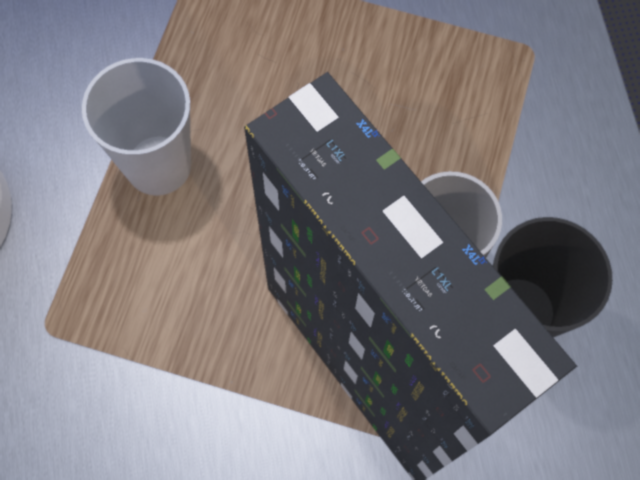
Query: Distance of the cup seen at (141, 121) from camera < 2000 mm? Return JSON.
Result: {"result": true}
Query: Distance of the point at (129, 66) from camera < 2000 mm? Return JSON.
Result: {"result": true}
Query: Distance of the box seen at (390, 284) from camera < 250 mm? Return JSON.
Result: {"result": false}
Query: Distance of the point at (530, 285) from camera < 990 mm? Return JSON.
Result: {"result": true}
